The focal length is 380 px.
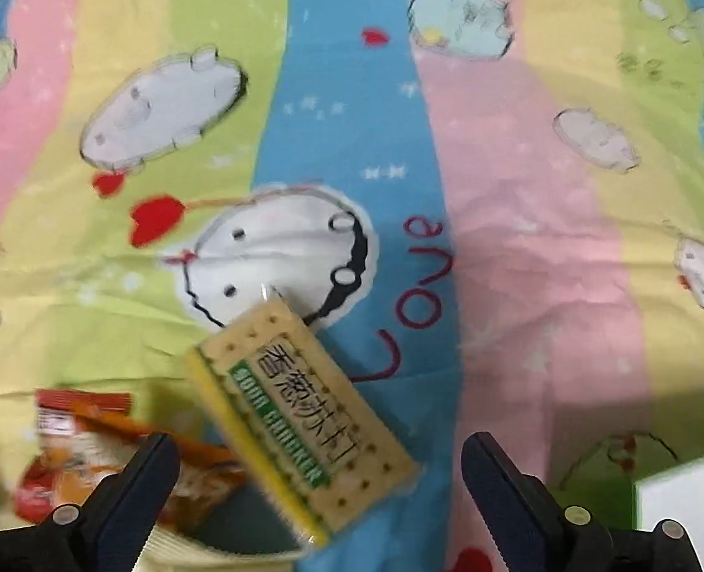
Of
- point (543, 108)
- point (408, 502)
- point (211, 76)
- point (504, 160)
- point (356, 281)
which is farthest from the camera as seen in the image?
point (211, 76)

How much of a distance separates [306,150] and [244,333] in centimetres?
13.6

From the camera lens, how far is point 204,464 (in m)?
0.13

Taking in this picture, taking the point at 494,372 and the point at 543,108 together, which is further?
the point at 543,108

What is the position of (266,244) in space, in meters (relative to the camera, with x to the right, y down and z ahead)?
(-0.046, -0.023, 0.204)

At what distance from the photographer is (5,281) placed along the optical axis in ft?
0.66

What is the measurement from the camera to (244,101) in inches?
10.68

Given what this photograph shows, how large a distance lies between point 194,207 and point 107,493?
186mm

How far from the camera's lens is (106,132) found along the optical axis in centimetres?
26.8

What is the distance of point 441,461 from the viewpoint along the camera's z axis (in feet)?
0.49

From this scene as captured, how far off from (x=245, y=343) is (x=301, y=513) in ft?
0.24

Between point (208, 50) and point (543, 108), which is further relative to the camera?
point (208, 50)

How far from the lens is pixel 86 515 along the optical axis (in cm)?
5.6

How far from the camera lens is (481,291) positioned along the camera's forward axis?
0.19m

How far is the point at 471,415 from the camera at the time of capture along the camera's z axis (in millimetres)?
158

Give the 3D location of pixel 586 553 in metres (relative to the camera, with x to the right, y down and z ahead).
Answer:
(0.049, 0.050, 0.051)

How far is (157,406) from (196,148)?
18.0 centimetres

